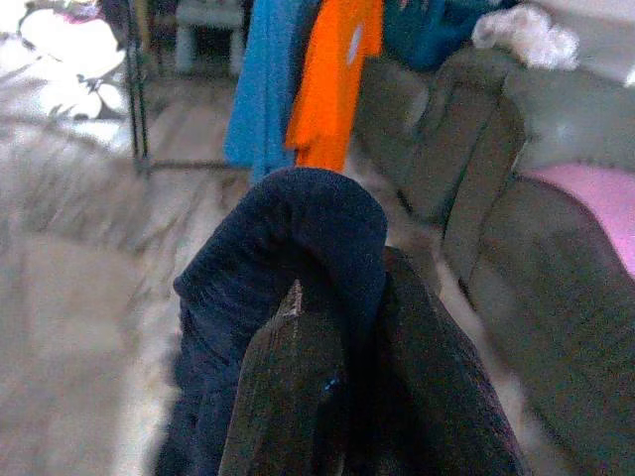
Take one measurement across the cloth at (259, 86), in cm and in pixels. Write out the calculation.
True size ≈ 10.0 cm
Opposite edges: (238, 83), (296, 92)
Size in pixels = √((296 - 238)² + (92 - 83)²) = 59 px
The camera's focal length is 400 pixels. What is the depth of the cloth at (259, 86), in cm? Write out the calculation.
Depth = focal length · true size / size in pixels = 400 · 10.0 / 59 = 67.8 cm
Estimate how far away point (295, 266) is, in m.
0.08
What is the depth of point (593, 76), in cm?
88.1
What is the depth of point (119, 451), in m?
0.70
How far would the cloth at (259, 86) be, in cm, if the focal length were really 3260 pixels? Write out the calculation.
Depth = focal length · true size / size in pixels = 3260 · 10.0 / 59 = 552.5 cm
